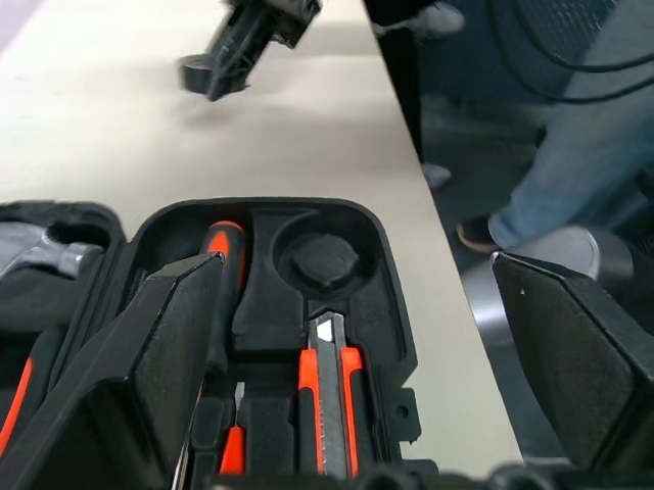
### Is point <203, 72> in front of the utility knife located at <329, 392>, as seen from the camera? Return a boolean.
false

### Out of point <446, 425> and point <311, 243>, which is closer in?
point <446, 425>

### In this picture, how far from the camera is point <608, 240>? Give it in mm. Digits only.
372

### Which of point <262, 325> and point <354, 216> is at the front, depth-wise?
point <262, 325>

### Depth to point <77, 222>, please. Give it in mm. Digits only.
236

